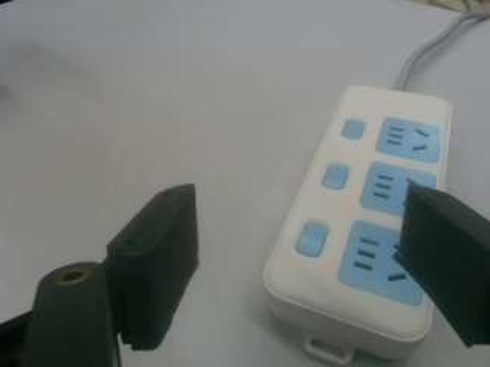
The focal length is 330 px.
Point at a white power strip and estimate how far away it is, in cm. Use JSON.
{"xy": [343, 292], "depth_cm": 13.8}
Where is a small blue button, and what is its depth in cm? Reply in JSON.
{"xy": [314, 231], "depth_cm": 15.9}
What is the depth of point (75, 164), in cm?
24.2
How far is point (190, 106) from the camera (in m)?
0.281
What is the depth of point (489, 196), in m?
0.203
